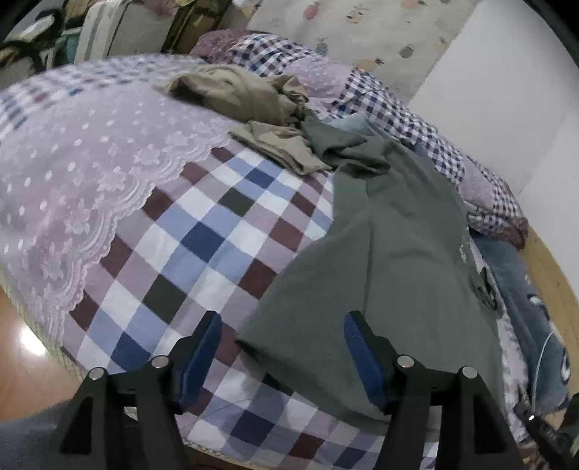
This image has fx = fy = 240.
shallower of the spot at (251,125) and the spot at (333,330)	spot at (333,330)
the spot at (382,379) depth from viewpoint (millimeters)	63
the spot at (415,329) camera depth (millimeters)	183
